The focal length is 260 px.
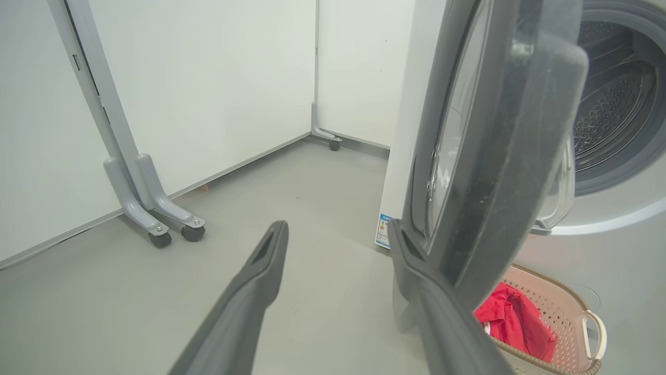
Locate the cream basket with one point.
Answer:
(567, 308)

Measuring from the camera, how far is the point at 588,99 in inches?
16.29
